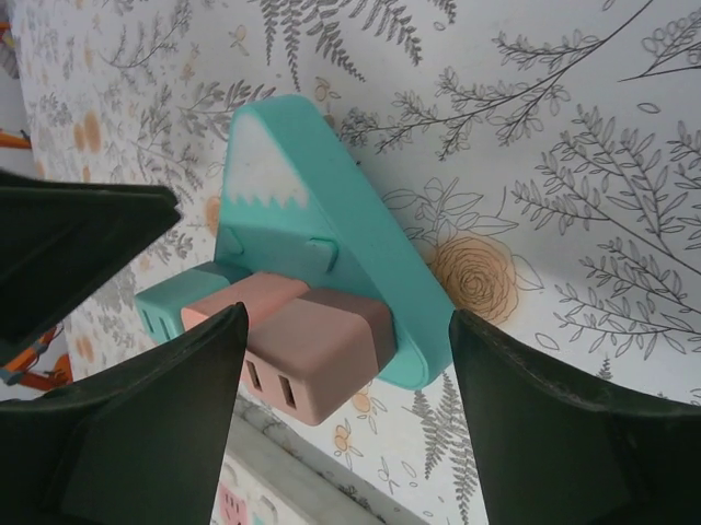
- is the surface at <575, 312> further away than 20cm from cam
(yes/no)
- No
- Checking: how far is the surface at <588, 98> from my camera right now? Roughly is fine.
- The camera is 14cm from the surface at <588, 98>.
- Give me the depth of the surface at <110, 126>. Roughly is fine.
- 39cm.
